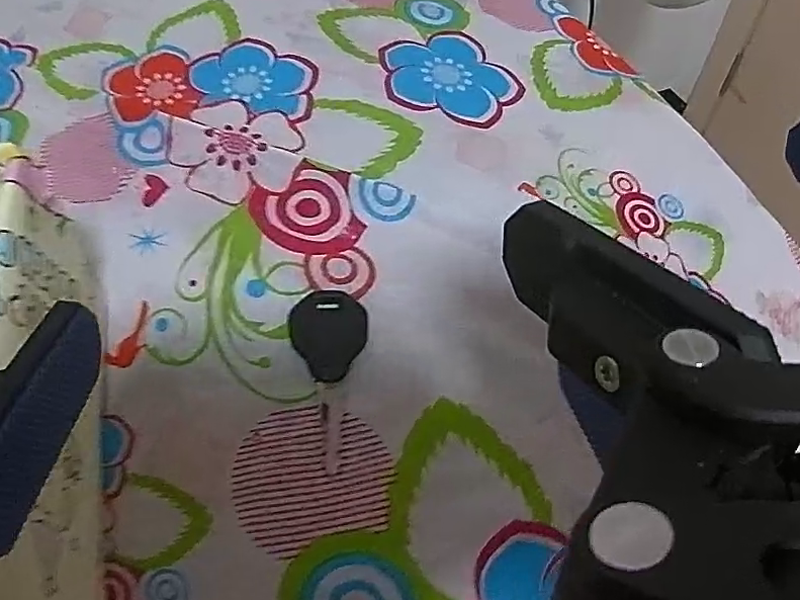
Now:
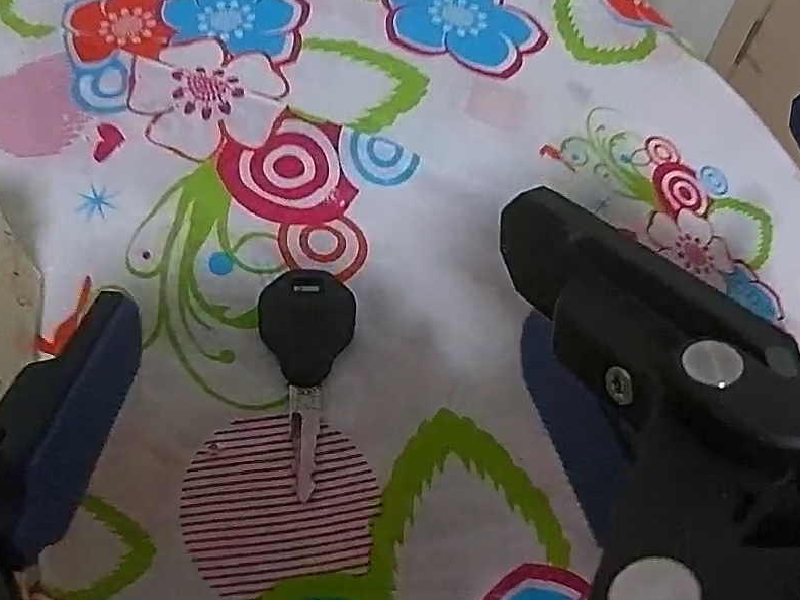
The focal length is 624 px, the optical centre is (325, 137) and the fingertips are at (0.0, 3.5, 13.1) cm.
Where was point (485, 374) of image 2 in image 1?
[477, 370]
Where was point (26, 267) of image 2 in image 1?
[98, 293]
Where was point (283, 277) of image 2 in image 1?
[308, 297]
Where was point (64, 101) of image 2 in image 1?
[111, 155]
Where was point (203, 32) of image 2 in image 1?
[228, 95]
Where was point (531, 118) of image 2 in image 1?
[511, 161]
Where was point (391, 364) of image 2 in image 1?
[399, 364]
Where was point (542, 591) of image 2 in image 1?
[530, 544]
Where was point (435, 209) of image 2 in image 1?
[430, 239]
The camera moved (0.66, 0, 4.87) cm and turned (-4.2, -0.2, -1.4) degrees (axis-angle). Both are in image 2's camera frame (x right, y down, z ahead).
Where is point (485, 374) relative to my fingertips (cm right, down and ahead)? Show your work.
Same point in image 1: (477, 370)
Lens distortion: large, but it has little effect on this depth
Without the rotation = (477, 370) rotated by (4.2, 0.2, 1.4) degrees = (471, 323)
Disparity in y = 323 − 374 = -51 px
Pixels from centre = 323 − 137 = 186 px
Depth = (focal length × move down − pixels from centre × move ahead) ÷ disparity = (624 × 0 − 186 × 4.87) ÷ (-51) = (0 − 905.82) ÷ (-51) = -905.82 ÷ (-51) = 17.8 cm
Right of the camera ≈ 4.9 cm
Down from the camera ≈ 7.3 cm
From the fingertips = (right, down, depth) − fingertips = (4.9, 7.3, 17.8) − (0.0, 3.5, 13.1) = (4.9, 3.8, 4.7) cm
Would closing now pinch that exact spot? no
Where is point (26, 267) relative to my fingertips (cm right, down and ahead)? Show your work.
Same point in image 1: (98, 293)
Lens distortion: too large to triangulate
Depth ≈ 18.3 cm
Right of the camera ≈ -9.7 cm
Down from the camera ≈ 4.2 cm
From the fingertips = (right, down, depth) − fingertips = (-9.7, 4.2, 18.3) − (0.0, 3.5, 13.1) = (-9.7, 0.7, 5.2) cm
Would closing now pinch that exact spot? no
